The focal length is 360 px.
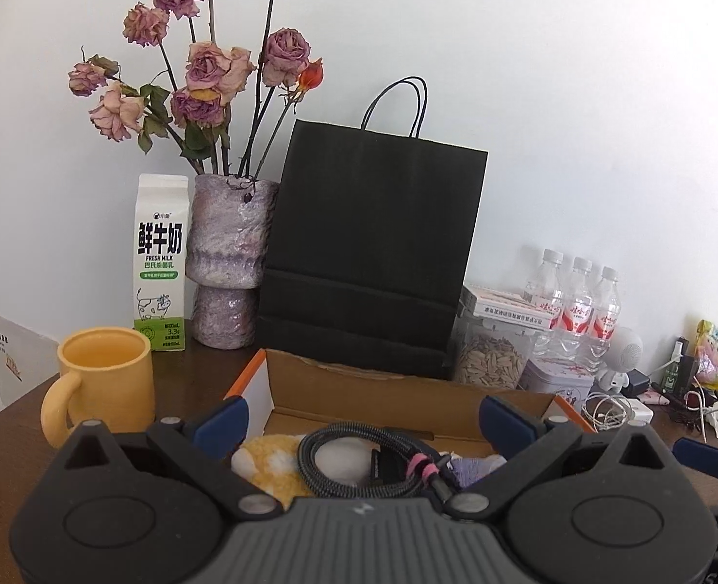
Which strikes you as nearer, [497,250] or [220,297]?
[220,297]

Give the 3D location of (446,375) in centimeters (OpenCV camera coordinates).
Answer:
(12.3, 11.7, 49.2)

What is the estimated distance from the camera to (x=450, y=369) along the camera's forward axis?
48.7 centimetres

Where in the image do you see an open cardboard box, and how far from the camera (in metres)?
[367,388], 0.352 metres

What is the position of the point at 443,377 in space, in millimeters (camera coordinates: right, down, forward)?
(120, 120, 491)

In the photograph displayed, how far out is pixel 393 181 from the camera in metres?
0.434

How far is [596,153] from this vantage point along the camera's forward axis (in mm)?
498

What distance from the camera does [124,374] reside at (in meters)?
0.247

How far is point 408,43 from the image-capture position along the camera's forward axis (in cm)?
48.2

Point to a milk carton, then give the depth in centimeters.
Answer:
(162, 262), 40.9 centimeters

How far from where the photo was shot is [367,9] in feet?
1.545

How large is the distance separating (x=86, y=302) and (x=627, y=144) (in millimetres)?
1104

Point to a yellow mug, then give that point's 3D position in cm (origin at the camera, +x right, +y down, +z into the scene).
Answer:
[107, 378], at (-20.3, 6.7, 23.5)

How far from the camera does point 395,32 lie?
0.479 meters

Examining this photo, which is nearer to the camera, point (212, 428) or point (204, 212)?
point (212, 428)

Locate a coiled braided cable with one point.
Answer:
(347, 437)

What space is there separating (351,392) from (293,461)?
14.4cm

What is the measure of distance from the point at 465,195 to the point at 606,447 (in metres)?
0.385

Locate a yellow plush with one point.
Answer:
(270, 463)

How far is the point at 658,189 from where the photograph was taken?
1.635ft

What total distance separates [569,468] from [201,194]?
475 mm

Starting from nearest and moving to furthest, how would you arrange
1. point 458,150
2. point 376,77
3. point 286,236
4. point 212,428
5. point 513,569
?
point 513,569, point 212,428, point 458,150, point 286,236, point 376,77

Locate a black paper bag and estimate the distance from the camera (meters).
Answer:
(372,257), 0.449 meters
